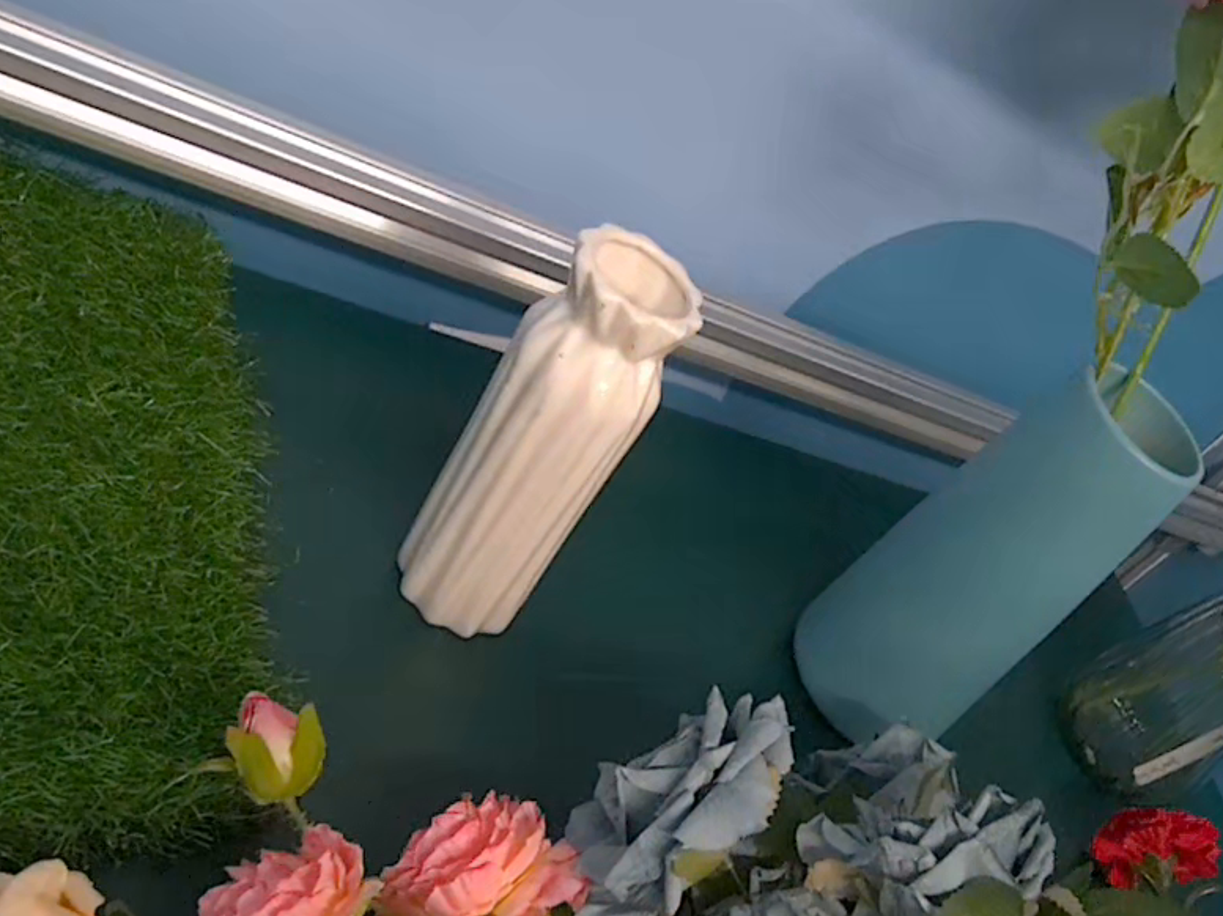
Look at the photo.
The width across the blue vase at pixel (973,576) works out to 8 cm.
